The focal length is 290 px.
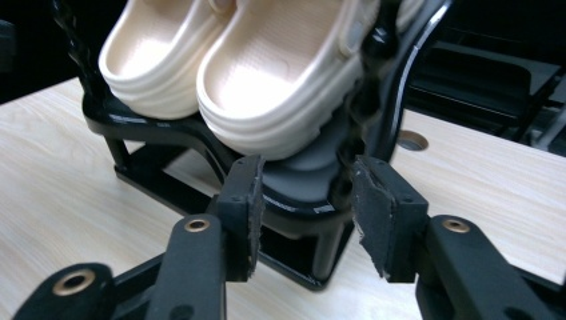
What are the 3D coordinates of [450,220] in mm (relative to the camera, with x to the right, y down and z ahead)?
(41, 15, 70)

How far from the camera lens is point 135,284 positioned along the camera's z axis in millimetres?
63

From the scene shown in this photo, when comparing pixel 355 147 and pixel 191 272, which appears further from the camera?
pixel 355 147

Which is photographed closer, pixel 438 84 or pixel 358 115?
pixel 358 115

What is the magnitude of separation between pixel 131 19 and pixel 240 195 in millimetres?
249

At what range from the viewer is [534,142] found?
55.00 inches

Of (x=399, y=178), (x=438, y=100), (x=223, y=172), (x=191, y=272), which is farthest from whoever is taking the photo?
(x=438, y=100)

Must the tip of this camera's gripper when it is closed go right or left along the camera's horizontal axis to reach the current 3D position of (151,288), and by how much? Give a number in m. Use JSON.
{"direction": "left", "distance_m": 0.038}

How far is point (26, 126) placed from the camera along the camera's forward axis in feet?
1.327

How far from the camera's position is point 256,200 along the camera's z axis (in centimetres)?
8.1

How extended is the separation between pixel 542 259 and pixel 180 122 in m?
0.361

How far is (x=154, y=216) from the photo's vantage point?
0.976ft

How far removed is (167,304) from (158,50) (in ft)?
0.826

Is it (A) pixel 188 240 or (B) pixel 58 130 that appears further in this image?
(B) pixel 58 130

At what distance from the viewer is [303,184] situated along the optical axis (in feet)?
0.634

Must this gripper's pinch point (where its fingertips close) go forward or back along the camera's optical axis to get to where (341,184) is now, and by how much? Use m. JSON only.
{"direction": "forward", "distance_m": 0.060}

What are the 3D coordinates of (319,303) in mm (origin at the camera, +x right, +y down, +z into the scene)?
(31, 119, 239)

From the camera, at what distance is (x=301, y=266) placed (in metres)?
0.250

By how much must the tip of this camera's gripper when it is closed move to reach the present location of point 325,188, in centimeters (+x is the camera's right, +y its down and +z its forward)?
(1.9, 1.2, 7.7)

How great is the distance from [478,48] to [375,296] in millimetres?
1593

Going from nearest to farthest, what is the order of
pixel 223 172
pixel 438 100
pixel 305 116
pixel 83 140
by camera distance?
1. pixel 305 116
2. pixel 223 172
3. pixel 83 140
4. pixel 438 100

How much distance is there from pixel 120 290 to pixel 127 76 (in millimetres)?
196

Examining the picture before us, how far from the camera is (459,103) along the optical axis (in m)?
0.991

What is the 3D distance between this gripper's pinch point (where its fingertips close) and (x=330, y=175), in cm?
8.7

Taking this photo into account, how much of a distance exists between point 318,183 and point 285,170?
0.084ft

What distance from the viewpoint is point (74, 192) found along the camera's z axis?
1.042ft

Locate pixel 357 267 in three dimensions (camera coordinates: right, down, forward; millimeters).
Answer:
(68, 99, 265)
